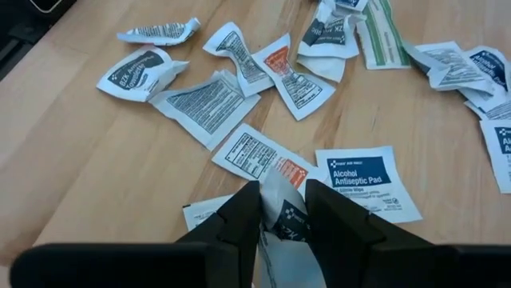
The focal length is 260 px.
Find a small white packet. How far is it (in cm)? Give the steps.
Position in the image: (208, 107)
Edge pixels: (183, 127), (227, 71)
Span in the image = √((227 - 183)² + (127 - 71)²) = 71 px
Actual span ≈ 4.8 cm
Depth = focal length × actual span / span in the image = 260 × 4.8 / 71 = 17.6 cm
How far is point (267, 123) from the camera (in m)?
0.171
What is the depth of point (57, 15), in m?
0.200
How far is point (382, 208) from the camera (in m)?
0.148
